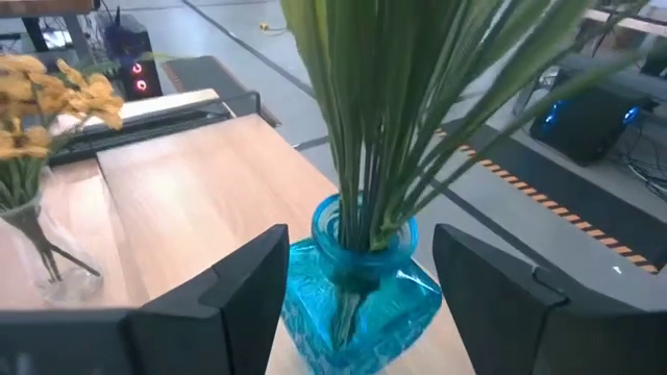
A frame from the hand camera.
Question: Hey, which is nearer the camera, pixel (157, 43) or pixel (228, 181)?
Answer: pixel (228, 181)

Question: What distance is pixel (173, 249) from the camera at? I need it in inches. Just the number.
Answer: 10.8

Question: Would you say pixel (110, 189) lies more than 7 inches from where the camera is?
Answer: yes

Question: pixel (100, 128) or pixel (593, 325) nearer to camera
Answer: pixel (593, 325)

